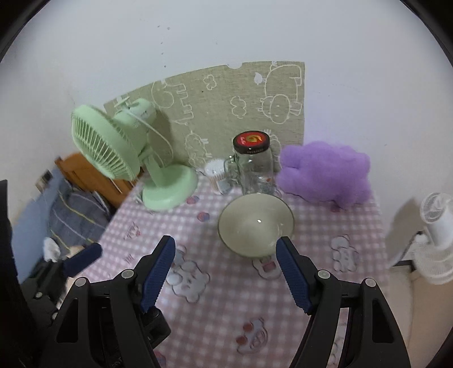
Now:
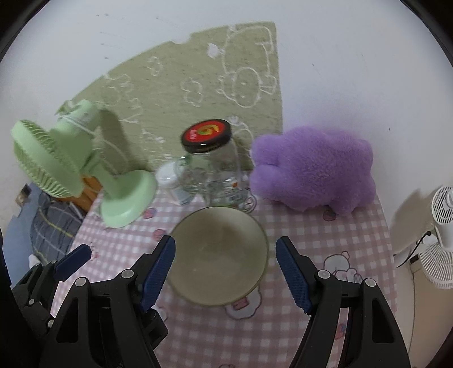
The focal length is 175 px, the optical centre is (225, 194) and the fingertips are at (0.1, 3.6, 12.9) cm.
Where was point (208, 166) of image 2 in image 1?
[247, 166]
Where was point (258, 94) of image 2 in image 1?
[287, 114]
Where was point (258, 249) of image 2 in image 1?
[287, 224]
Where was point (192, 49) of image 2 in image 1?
[242, 74]
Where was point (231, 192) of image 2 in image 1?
[264, 186]
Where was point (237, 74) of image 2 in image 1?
[274, 99]
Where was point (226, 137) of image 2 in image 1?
[266, 145]
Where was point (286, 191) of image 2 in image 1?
[304, 187]
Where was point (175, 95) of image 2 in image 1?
[224, 107]
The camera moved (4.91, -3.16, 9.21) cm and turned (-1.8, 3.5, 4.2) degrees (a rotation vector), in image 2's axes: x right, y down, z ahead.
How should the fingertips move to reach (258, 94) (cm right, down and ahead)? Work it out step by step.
Same point in image 1: (287, 114)
Lens distortion: too large to triangulate
Depth ≈ 24.1 cm
Right of the camera ≈ 5.2 cm
Down from the camera ≈ -15.8 cm
From the fingertips = (right, down, depth) - fingertips = (5.2, -15.8, 24.1) - (0.1, 3.6, 12.9) = (5.1, -19.4, 11.2) cm
Would closing now pinch that exact spot? no
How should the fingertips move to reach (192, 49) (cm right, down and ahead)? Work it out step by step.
Same point in image 1: (242, 74)
Lens distortion: too large to triangulate
Depth ≈ 19.4 cm
Right of the camera ≈ -5.0 cm
Down from the camera ≈ -22.1 cm
From the fingertips = (right, down, depth) - fingertips = (-5.0, -22.1, 19.4) - (0.1, 3.6, 12.9) = (-5.1, -25.7, 6.5) cm
Would closing now pinch that exact spot? no
